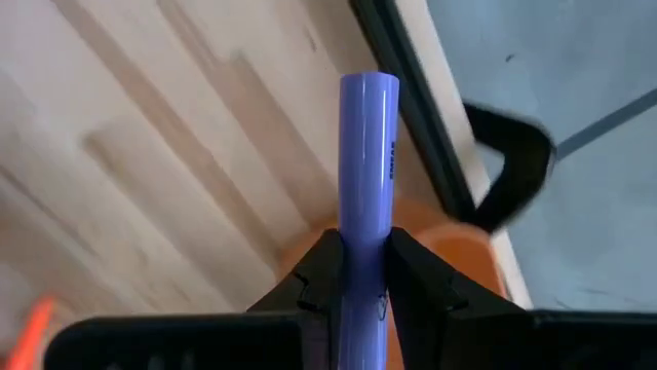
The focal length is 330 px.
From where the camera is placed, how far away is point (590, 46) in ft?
3.20

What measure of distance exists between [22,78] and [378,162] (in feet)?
0.69

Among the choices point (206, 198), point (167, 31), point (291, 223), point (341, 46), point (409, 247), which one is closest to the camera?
point (409, 247)

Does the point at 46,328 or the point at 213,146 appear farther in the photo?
the point at 46,328

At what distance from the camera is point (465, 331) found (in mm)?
51

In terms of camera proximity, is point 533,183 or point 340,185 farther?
point 533,183

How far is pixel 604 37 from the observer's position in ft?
3.19

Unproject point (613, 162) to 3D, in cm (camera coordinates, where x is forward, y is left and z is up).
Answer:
(117.3, -99.1, 8.1)

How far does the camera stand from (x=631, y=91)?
1.08m

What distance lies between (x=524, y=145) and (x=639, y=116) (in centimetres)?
129.4

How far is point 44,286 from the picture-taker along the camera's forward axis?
0.759 ft

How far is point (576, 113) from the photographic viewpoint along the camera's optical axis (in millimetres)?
1064

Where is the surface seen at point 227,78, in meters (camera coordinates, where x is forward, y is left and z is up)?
(0.203, 0.066, 0.065)

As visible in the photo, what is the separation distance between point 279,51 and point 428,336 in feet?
0.60

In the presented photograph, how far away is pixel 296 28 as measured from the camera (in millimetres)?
199

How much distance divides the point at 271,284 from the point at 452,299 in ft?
0.75

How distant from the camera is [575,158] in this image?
1132mm
